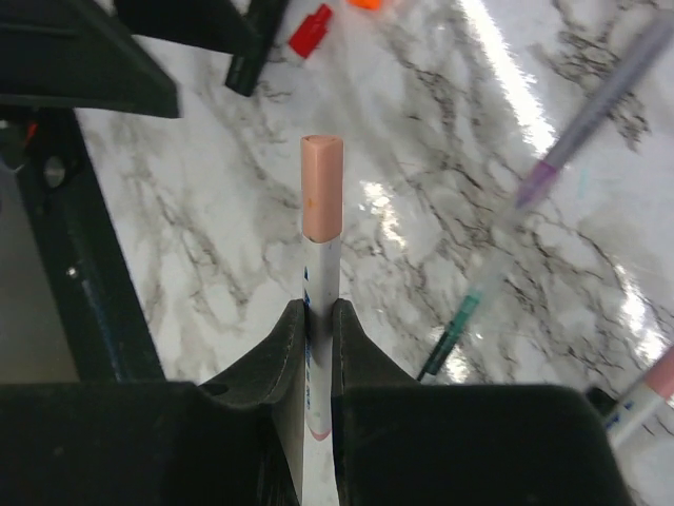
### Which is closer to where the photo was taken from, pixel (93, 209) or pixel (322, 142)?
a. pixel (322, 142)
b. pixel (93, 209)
a.

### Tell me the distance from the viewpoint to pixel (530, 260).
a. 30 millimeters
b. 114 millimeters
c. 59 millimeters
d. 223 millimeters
d.

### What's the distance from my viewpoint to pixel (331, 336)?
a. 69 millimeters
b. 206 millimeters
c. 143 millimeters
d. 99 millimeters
c.

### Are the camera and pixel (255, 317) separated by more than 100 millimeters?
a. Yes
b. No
a.

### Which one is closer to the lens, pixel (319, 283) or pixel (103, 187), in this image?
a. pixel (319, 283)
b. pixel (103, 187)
a.

